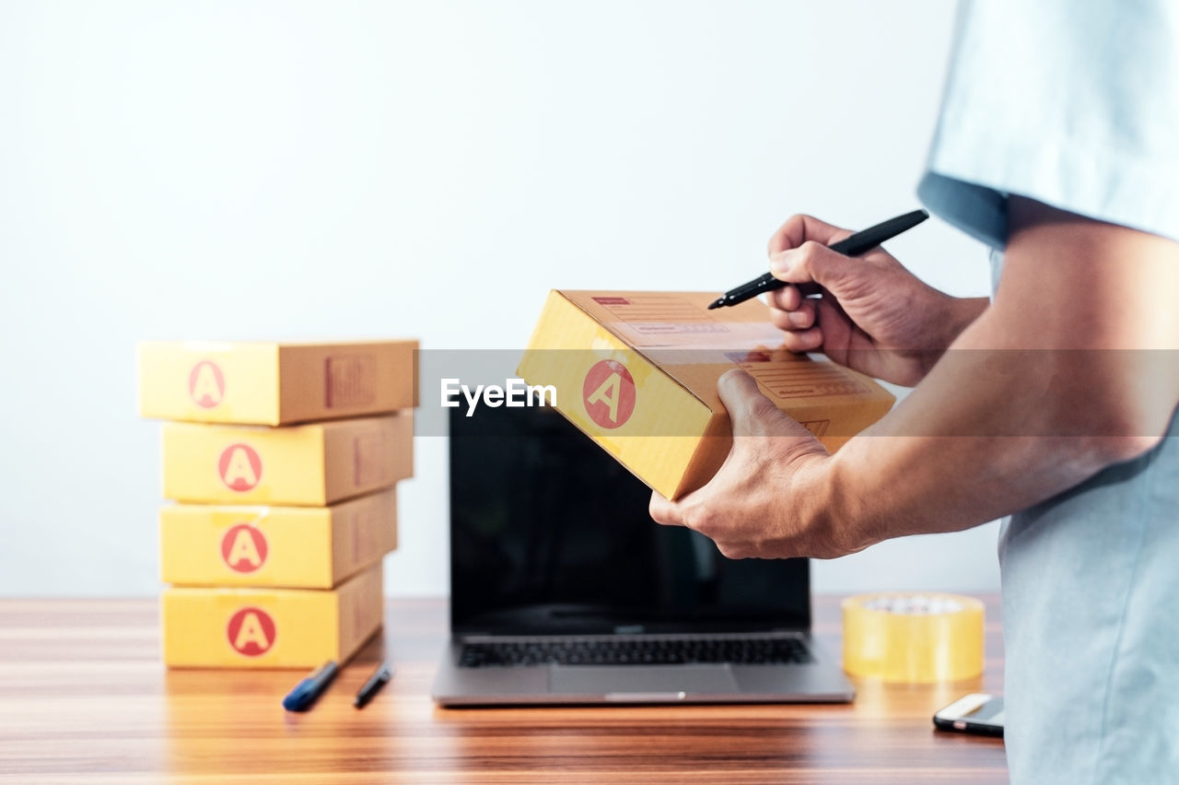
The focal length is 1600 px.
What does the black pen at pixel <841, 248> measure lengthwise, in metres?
About 0.144m
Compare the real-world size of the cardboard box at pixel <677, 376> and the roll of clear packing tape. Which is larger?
The cardboard box
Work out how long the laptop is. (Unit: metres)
About 0.350m
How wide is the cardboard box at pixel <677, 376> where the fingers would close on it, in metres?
About 0.114m
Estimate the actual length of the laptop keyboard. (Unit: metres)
About 0.264m
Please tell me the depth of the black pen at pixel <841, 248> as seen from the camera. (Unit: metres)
About 0.970m
